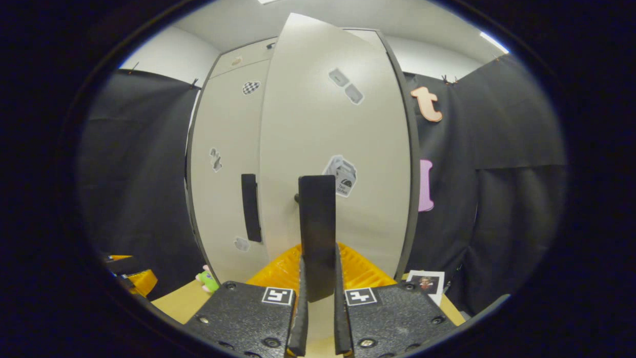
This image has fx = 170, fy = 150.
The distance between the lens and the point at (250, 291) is 5.9cm.
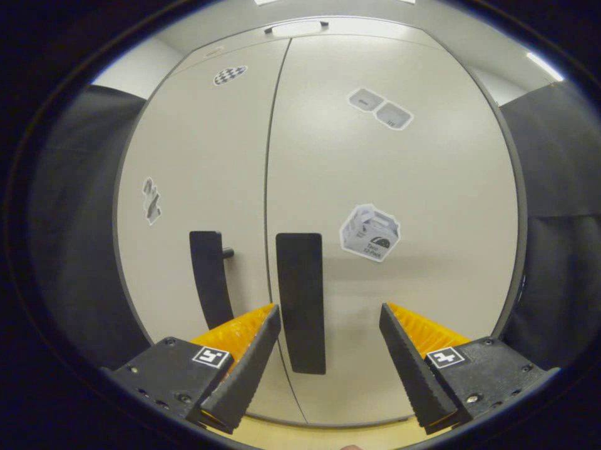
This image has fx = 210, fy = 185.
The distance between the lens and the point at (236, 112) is 17.0cm.
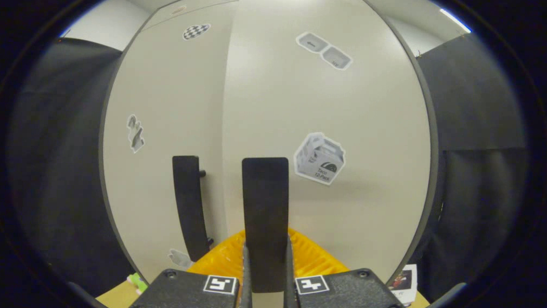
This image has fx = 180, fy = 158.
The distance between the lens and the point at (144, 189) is 18.7cm.
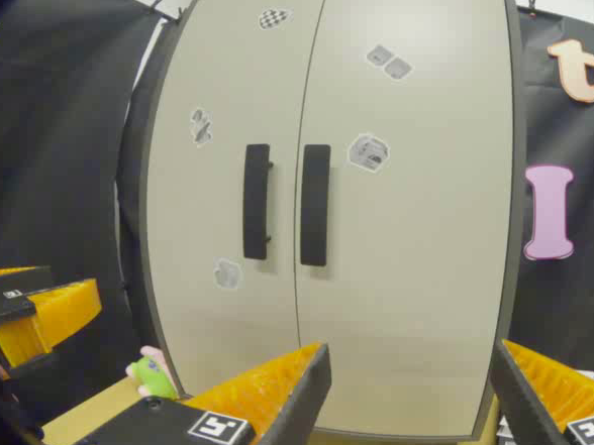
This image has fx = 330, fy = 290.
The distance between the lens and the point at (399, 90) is 33.6cm.
